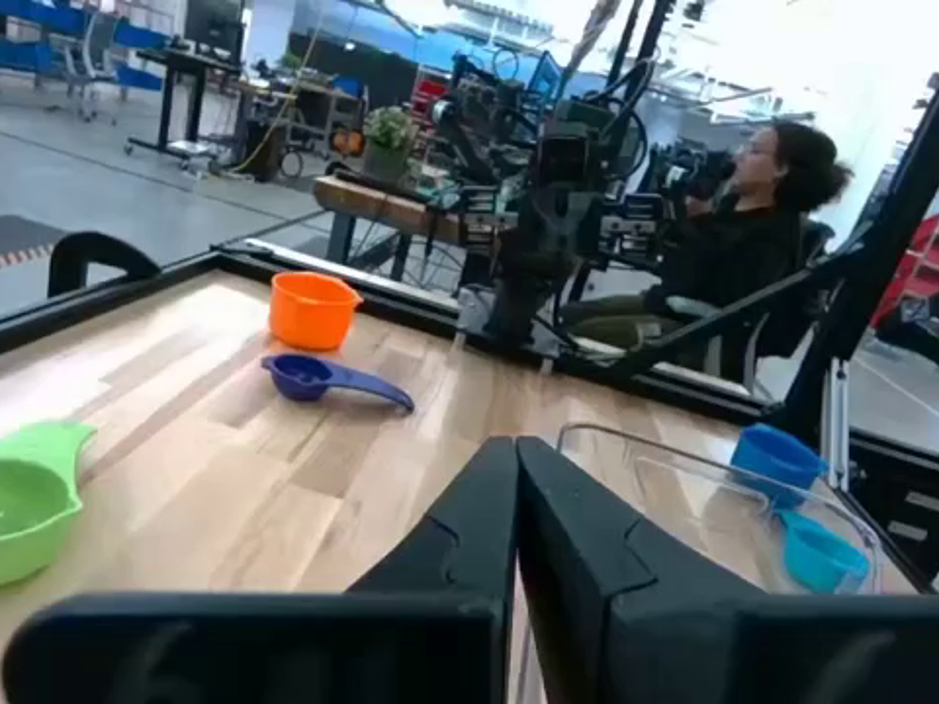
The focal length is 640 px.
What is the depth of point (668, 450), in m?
0.64
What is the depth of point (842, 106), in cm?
436.1
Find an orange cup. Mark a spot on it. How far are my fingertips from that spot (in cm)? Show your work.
Where the fingertips would meet: at (520, 468), depth ≈ 11.0 cm
Orange cup: at (315, 302), depth ≈ 60.4 cm
Ahead = object depth − fingertip depth = 60.4 − 11.0 = 49.4 cm
Right of the fingertips ≈ -14.9 cm
Down from the fingertips ≈ -7.2 cm
Distance = √(ahead² + right² + down²) = √(49.4² + (-14.9)² + (-7.2)²) = 52.1 cm
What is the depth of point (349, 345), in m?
0.67
